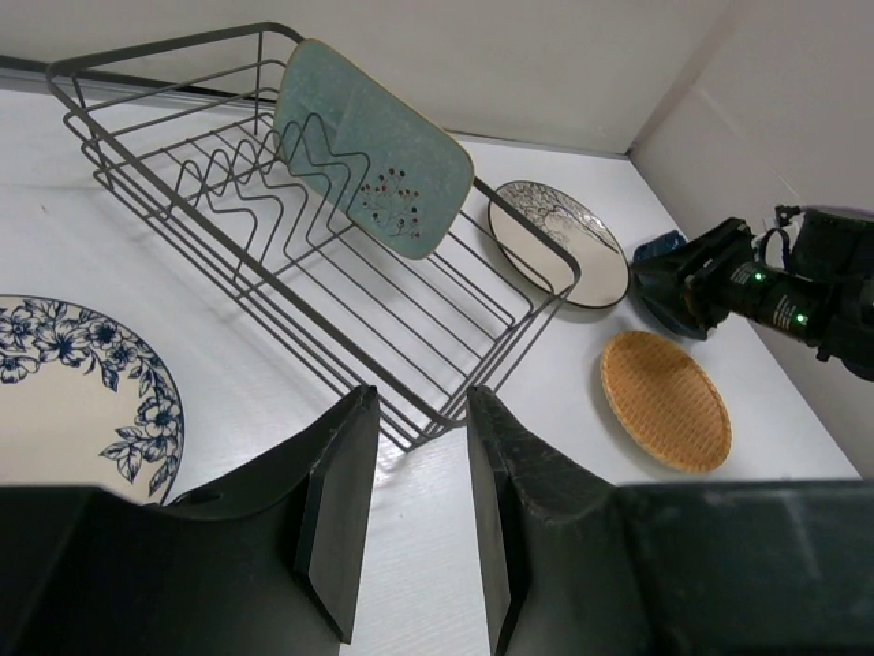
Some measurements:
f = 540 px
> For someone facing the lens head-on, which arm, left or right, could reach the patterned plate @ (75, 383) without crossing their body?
right
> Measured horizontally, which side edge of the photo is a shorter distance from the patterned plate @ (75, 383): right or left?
left
